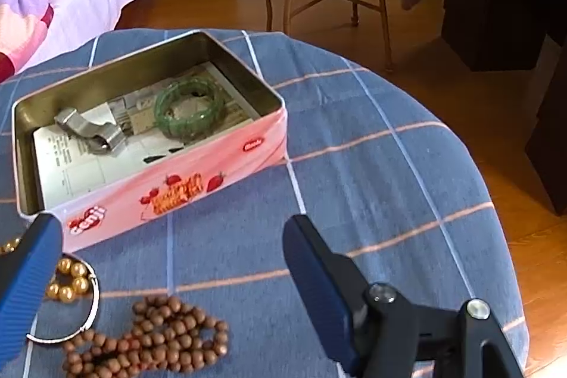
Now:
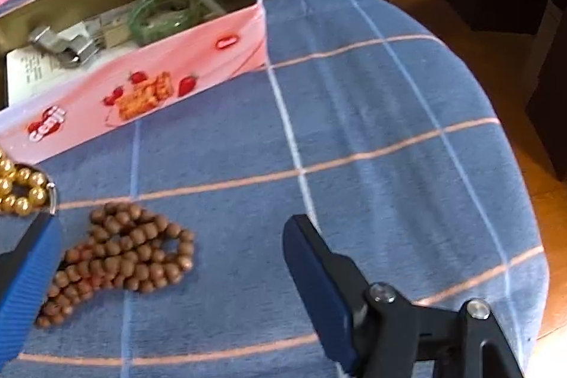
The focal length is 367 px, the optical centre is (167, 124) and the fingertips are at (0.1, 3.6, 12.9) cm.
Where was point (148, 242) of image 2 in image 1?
[188, 332]
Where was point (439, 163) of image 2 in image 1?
[437, 253]
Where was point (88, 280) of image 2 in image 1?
[137, 365]
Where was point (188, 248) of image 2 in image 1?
[223, 337]
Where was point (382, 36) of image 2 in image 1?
[391, 126]
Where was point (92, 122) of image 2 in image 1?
[128, 218]
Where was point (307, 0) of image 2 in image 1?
[322, 88]
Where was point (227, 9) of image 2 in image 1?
[248, 99]
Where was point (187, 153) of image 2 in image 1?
[217, 249]
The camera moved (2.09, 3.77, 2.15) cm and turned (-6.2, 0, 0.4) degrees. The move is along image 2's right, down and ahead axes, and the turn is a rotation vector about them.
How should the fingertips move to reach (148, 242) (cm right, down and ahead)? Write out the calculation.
Same point in image 1: (188, 332)
Lens distortion: too large to triangulate
Depth by eye ≈ 16.3 cm
Right of the camera ≈ -0.9 cm
Down from the camera ≈ 5.4 cm
From the fingertips = (right, down, depth) - fingertips = (-0.9, 5.4, 16.3) - (0.1, 3.6, 12.9) = (-1.0, 1.8, 3.4) cm
Between the fingers? no
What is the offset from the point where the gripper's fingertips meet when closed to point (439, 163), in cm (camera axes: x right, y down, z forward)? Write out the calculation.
Same point in image 1: (437, 253)
Lens distortion: too large to triangulate
Depth by eye ≈ 15.4 cm
Right of the camera ≈ 14.5 cm
Down from the camera ≈ 2.1 cm
From the fingertips = (right, down, depth) - fingertips = (14.5, 2.1, 15.4) - (0.1, 3.6, 12.9) = (14.4, -1.5, 2.5) cm
Between the fingers? no
